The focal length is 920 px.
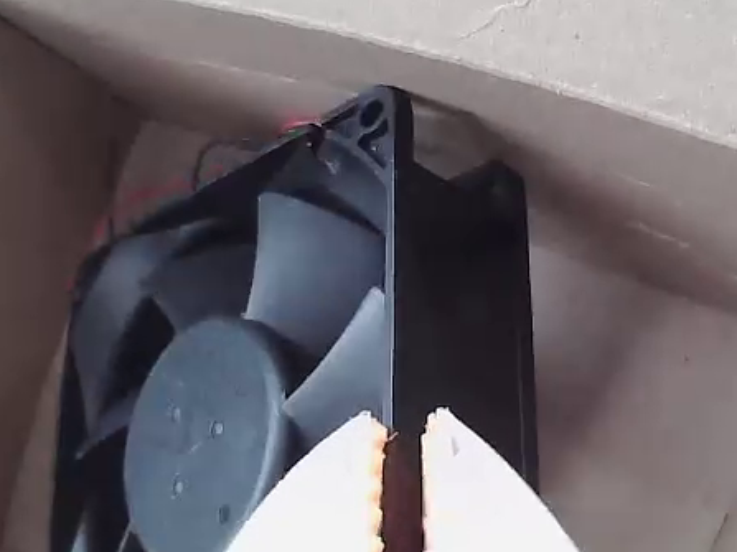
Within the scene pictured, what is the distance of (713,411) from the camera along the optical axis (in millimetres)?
178

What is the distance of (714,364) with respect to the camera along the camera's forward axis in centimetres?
17.9

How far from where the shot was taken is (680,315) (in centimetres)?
18.4

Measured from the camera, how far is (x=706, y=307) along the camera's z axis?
0.182 meters

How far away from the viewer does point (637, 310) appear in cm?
18.8

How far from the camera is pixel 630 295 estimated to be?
0.189 m

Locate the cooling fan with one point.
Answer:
[206, 452]

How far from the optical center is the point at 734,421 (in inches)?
6.91

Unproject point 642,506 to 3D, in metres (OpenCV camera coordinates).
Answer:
(0.058, 0.049, 0.181)

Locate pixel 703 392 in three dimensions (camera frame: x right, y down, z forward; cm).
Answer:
(7.0, 2.5, 17.9)

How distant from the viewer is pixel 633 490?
0.596 ft
